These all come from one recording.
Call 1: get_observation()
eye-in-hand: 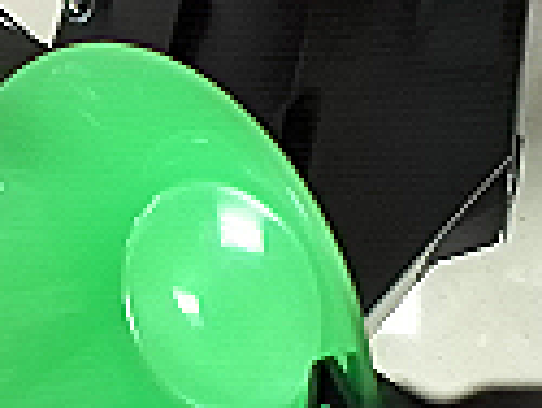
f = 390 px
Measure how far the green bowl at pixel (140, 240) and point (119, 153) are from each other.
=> Approximately 4.2 cm
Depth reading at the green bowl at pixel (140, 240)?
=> Approximately 18.7 cm
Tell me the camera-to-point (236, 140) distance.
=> Approximately 14.2 cm
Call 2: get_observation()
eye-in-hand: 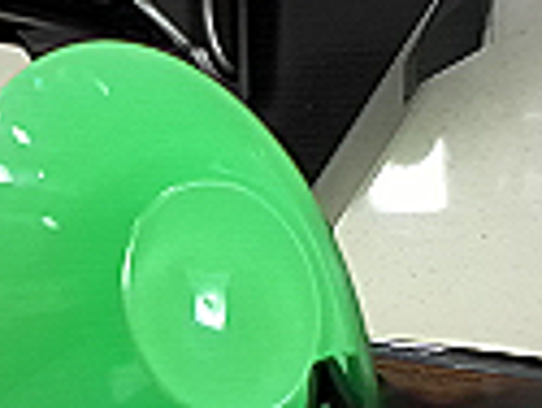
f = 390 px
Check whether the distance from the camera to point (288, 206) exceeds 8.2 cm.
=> Yes
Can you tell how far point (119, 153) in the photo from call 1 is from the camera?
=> Approximately 17.5 cm
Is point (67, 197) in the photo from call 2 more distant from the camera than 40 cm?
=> No
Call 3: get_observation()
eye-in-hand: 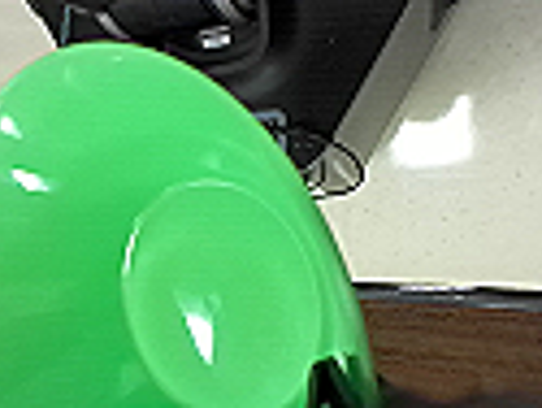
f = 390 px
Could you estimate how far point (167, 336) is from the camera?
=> Approximately 18.1 cm
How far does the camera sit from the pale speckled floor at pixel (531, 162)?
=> Approximately 63.8 cm
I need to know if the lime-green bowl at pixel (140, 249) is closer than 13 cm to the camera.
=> No
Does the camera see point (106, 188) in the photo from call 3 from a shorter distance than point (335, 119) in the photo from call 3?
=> Yes
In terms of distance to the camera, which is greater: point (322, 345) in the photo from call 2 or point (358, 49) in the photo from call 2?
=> Point (358, 49) in the photo from call 2
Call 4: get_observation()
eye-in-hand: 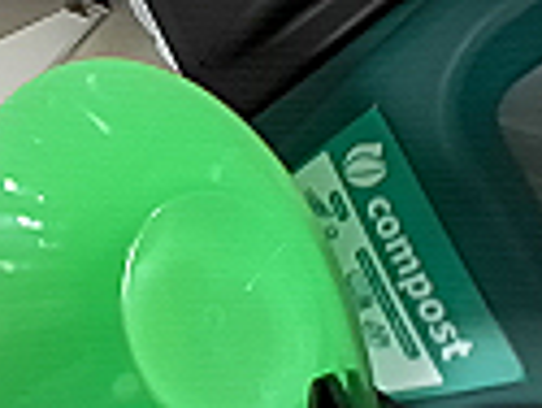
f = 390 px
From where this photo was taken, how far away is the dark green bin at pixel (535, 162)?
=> Approximately 12.5 cm
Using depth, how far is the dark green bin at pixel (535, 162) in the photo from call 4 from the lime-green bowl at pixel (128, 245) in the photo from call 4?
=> Approximately 16.8 cm
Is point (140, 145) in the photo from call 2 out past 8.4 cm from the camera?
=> Yes
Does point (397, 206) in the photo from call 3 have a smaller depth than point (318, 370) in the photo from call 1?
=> No
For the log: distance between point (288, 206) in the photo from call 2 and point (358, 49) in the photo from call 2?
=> Approximately 32.7 cm
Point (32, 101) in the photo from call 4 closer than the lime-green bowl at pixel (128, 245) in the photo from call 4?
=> Yes
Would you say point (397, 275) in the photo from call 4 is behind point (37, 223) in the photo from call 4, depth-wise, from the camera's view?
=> No
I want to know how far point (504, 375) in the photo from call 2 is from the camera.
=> Approximately 71.5 cm
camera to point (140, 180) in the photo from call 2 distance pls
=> Approximately 18.0 cm
